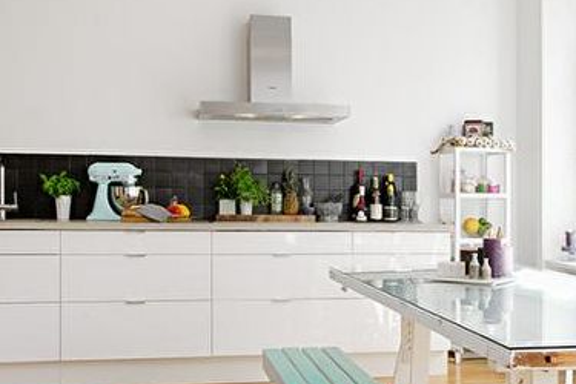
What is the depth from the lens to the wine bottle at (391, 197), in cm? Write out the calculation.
Opposite edges: (389, 172), (391, 221)
True size across the line of sight ≈ 30.3 cm
Apparent size = sqrt((391 - 389)^2 + (221 - 172)^2) = 49 px
Focal length ≈ 890 px
Distance = focal length * true size / apparent size = 890 * 30.3 / 49 = 550.3 cm
